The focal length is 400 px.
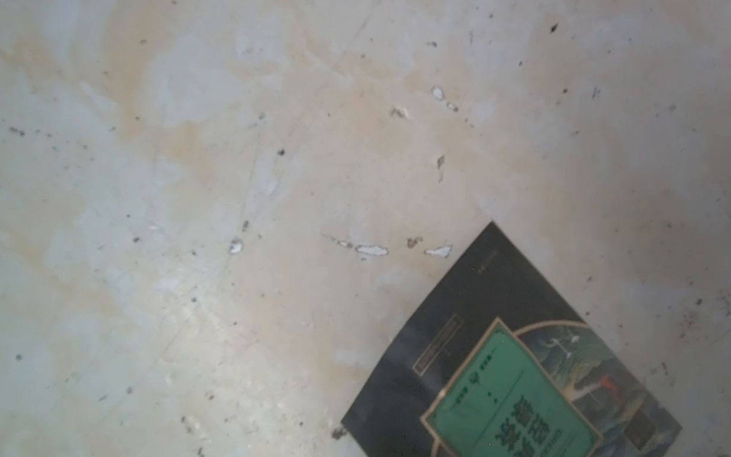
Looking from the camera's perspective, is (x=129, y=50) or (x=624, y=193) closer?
(x=624, y=193)

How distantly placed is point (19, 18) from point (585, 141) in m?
0.18

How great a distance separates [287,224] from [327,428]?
0.06 meters

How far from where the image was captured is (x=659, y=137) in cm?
11.8

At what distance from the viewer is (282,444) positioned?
4.90 inches

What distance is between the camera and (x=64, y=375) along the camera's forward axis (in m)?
0.13

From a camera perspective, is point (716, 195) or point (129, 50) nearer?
point (716, 195)

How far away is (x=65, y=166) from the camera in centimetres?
14.0

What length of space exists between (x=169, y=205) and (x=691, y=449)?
0.18m

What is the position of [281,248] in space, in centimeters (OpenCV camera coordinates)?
(-2.5, 0.6, 12.9)

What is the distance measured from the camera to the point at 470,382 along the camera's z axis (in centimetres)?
11.3

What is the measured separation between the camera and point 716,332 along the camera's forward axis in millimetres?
110

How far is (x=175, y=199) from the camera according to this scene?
0.14m

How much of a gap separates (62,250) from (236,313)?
56 mm

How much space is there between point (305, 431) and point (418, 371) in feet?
0.13

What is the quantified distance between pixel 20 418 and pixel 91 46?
0.11 m

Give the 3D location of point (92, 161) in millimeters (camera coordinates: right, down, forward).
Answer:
(-83, -19, 139)

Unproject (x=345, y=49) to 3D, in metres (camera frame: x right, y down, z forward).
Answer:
(-0.005, -0.052, 0.132)

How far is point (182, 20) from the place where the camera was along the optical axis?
139mm

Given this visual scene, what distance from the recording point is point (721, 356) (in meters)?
0.11
